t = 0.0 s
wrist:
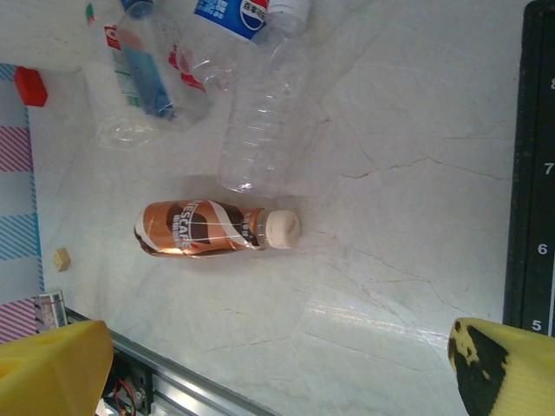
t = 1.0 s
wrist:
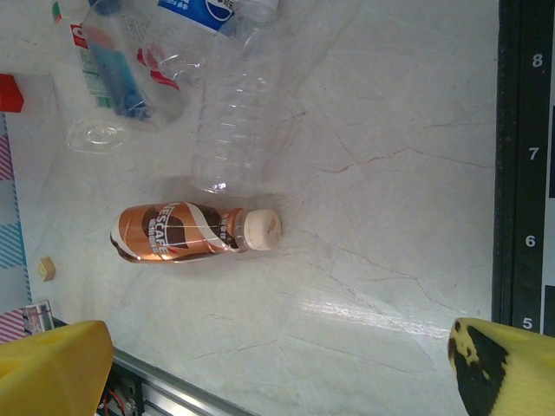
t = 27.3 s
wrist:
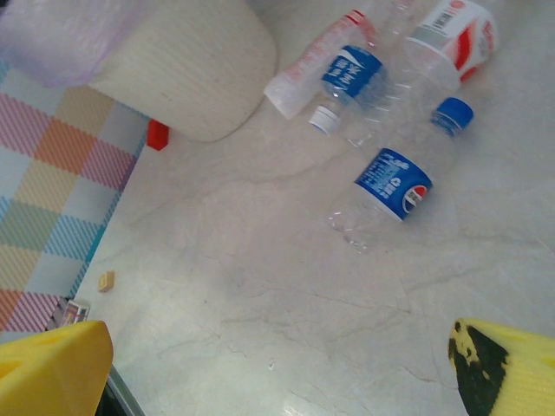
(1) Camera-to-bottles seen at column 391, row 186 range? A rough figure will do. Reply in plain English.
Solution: The bottles seen at column 391, row 186 are at a depth of 11 in.
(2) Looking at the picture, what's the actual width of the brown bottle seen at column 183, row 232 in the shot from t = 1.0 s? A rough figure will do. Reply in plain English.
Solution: The estimated width of the brown bottle seen at column 183, row 232 in the shot from t = 1.0 s is 2 in.
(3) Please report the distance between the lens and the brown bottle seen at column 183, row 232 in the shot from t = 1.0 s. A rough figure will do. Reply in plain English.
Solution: From the lens, the brown bottle seen at column 183, row 232 in the shot from t = 1.0 s is about 11 in away.
